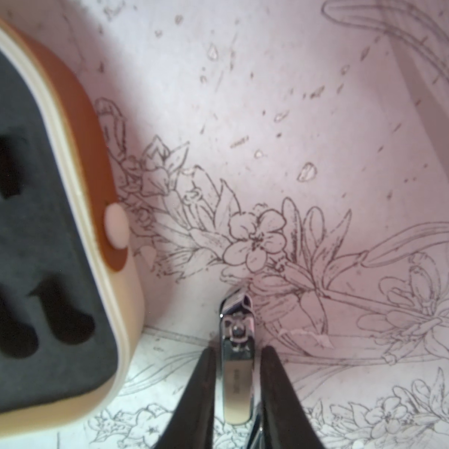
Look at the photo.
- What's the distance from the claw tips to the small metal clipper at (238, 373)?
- 0.007 meters.
